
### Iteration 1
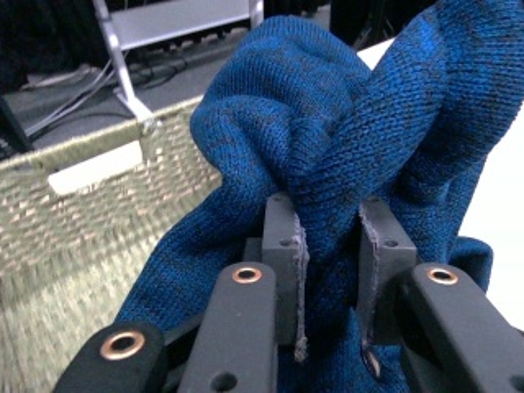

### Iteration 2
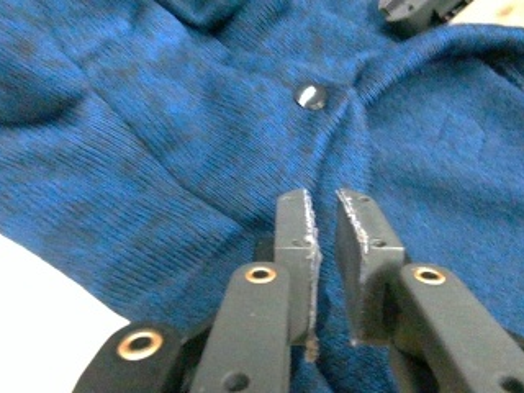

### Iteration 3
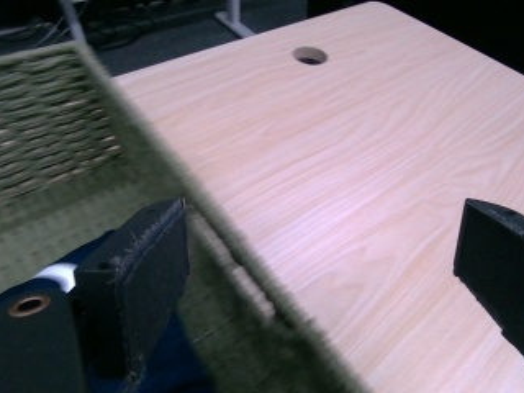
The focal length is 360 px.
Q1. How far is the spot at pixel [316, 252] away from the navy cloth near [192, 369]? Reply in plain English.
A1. They're about 0.127 m apart.

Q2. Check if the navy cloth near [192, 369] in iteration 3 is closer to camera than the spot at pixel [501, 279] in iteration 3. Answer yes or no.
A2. No.

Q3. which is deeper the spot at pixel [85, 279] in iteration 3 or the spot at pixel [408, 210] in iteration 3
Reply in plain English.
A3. The spot at pixel [408, 210] in iteration 3, it's more distant.

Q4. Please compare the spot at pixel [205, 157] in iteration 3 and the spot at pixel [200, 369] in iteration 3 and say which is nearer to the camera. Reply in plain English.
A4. The nearer one is the spot at pixel [200, 369] in iteration 3.

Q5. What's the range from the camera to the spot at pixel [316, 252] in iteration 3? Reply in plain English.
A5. About 0.294 m.

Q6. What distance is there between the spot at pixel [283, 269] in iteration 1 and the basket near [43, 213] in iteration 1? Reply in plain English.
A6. That's roughly 0.326 m.

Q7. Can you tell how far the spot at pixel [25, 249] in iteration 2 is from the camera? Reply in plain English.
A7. That's 0.123 m.

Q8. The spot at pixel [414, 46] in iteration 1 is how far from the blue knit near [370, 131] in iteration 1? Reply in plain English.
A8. approx 0.022 m

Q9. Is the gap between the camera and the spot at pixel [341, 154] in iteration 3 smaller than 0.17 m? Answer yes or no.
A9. No.

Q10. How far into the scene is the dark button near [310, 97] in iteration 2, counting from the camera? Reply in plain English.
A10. It's roughly 0.138 m from the lens.

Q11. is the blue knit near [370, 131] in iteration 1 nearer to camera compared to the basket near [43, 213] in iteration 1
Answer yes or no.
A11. Yes.

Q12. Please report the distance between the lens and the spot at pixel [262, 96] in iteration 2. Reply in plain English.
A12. Close to 0.138 m.

